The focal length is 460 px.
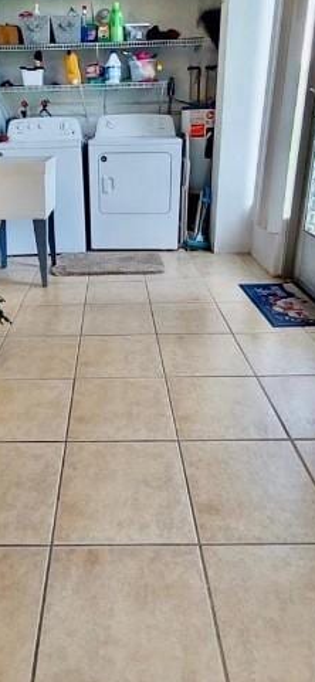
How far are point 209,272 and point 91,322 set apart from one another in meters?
1.12

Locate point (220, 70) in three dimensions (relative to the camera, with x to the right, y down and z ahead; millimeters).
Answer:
(455, -1948, 3110)

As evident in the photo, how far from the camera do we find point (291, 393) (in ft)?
6.16

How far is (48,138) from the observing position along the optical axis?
136 inches

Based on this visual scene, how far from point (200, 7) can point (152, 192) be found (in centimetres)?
153

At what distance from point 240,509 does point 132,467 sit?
0.34 metres

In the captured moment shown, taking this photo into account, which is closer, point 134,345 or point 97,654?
point 97,654

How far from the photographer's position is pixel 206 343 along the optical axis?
7.35 ft

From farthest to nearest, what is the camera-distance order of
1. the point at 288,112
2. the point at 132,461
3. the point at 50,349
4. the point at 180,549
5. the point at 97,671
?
the point at 288,112 → the point at 50,349 → the point at 132,461 → the point at 180,549 → the point at 97,671

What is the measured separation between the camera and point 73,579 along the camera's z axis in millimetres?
1152

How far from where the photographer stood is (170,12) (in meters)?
3.38

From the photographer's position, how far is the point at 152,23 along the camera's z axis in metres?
3.40

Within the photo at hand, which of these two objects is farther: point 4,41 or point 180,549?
point 4,41

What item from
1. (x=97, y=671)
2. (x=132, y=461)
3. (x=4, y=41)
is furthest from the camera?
(x=4, y=41)

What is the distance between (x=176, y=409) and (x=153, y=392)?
14 centimetres

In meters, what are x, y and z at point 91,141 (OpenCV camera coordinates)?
(-0.50, -1.51, 3.27)

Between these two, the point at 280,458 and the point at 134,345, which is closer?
the point at 280,458

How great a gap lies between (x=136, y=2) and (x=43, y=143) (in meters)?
1.40

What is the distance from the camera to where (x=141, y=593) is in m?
1.13

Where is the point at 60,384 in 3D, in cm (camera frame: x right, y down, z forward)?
(-40, 17, 189)

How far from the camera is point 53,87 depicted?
131 inches

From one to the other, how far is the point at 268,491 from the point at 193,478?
0.22m

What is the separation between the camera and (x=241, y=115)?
321 cm
